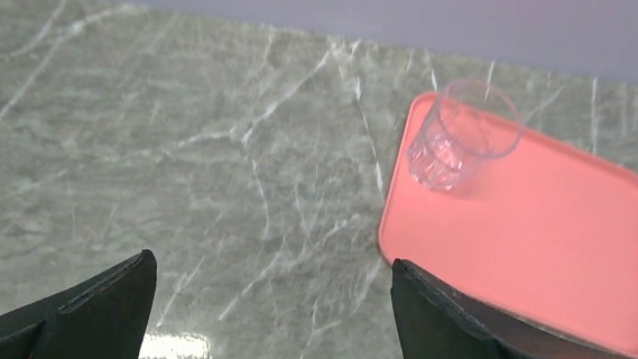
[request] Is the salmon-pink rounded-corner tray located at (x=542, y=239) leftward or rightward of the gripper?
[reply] From what I can see, right.
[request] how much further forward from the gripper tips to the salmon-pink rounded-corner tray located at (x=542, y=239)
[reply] 7.8 inches along the approach axis.
